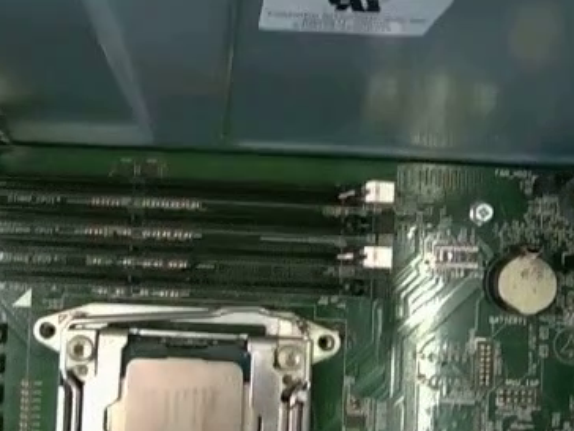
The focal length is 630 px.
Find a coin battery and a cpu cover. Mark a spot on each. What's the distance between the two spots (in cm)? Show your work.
Coin battery: pixel (524, 281), depth ≈ 20.8 cm
Cpu cover: pixel (185, 423), depth ≈ 20.3 cm
Gap across the image ≈ 12.2 cm
Depth gap = 20.8 − 20.3 = 0.5 cm
Total distance = √(gap across the image² + depth gap²) = √(12.2² + 0.5²) = 12.2 cm
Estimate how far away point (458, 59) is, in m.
0.12
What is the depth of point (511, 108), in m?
0.15
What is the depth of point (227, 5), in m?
0.10
